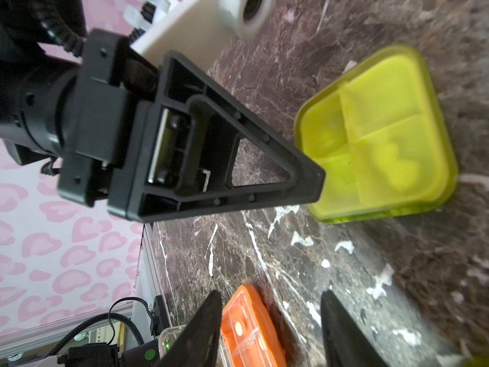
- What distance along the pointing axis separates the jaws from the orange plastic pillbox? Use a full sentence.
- The gripper's remaining advance to be level with the orange plastic pillbox is 0.043m.
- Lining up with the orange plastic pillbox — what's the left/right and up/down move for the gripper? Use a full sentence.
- To aim the arm at the orange plastic pillbox, jog it 0.019m left and 0.094m down.
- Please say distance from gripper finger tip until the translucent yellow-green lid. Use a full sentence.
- Distance from the claw tips to the translucent yellow-green lid is estimated at 0.089m.
